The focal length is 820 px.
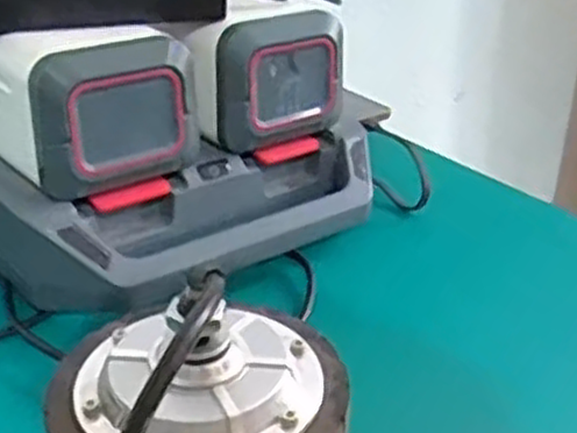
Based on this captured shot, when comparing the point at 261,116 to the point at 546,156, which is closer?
the point at 261,116

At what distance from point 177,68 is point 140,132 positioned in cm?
4.8

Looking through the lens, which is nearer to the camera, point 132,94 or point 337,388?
point 337,388

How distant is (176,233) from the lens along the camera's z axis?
1.918ft

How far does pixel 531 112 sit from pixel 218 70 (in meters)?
0.72

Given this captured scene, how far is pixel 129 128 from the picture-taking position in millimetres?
539

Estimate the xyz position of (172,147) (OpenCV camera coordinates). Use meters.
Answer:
(-0.077, -0.046, 0.560)

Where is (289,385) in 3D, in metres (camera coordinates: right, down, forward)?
(0.000, 0.070, 0.337)

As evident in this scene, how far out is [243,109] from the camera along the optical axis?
592 mm

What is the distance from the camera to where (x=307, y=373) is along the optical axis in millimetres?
351

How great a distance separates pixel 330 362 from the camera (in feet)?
1.18

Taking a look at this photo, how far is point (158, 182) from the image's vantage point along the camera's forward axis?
0.57 metres

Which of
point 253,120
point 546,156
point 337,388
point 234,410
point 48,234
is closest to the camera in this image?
point 234,410

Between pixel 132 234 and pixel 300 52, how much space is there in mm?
179

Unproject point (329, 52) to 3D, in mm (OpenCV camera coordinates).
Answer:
(31, -122, 621)

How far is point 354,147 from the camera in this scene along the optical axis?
66.1 centimetres

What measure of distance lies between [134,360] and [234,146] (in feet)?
0.94

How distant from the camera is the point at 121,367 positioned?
33.9cm

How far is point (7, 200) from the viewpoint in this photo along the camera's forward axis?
0.53 metres

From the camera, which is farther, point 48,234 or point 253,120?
point 253,120

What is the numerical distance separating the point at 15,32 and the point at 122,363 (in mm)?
288

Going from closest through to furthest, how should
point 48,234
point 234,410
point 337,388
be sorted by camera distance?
1. point 234,410
2. point 337,388
3. point 48,234

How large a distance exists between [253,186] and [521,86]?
67.7 centimetres
